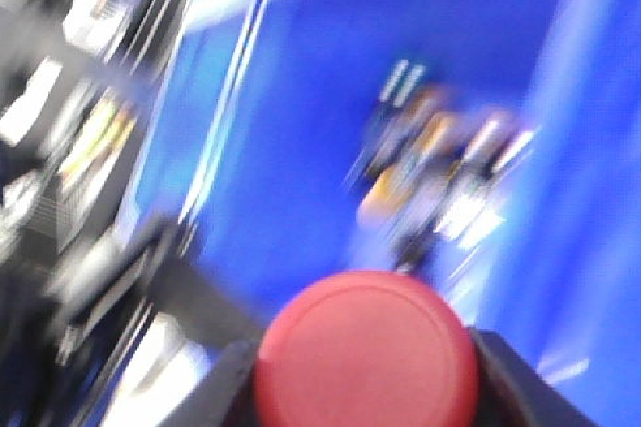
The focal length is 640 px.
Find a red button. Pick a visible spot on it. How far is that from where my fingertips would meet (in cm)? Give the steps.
Where the fingertips would meet: pixel (368, 384), depth ≈ 11.7 cm
Red button: pixel (365, 374), depth ≈ 10.0 cm
Ahead = object depth - fingertip depth = 10.0 - 11.7 = -1.7 cm
Right of the fingertips ≈ -0.1 cm
Down from the fingertips ≈ -0.6 cm
Straight-line distance = √(ahead² + right² + down²) = √((-1.7)² + (-0.1)² + (-0.6)²) = 1.8 cm
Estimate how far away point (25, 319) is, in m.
0.21
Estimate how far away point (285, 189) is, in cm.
62.5
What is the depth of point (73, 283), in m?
0.23
